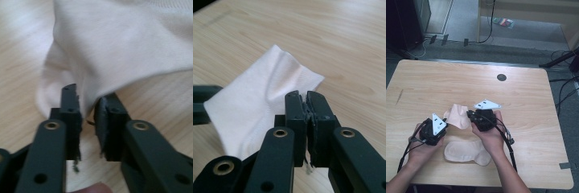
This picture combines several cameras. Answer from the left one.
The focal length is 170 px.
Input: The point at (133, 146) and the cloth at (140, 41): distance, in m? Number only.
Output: 0.045
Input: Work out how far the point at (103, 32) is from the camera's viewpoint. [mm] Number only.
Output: 81
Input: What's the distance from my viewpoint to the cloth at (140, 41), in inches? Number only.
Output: 3.2
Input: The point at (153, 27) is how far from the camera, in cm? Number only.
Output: 8.5
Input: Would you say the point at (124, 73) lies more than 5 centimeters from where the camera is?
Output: Yes
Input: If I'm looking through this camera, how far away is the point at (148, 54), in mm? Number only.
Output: 80
